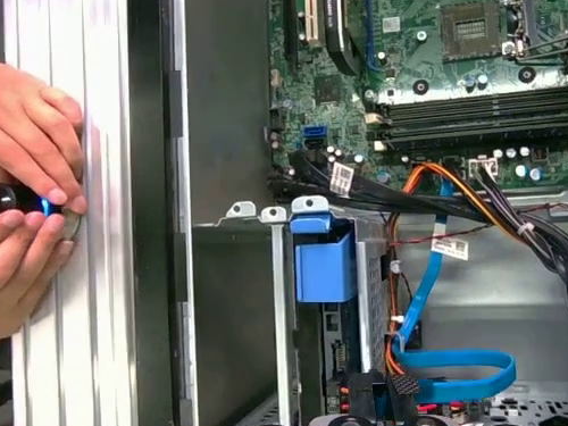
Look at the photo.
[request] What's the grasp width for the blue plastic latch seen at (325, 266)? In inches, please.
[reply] 1.1 in
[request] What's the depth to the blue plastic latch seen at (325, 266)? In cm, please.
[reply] 20.4 cm
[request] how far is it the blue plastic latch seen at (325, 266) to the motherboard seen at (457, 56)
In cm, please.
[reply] 21.0 cm
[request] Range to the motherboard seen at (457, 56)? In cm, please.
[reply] 33.0 cm
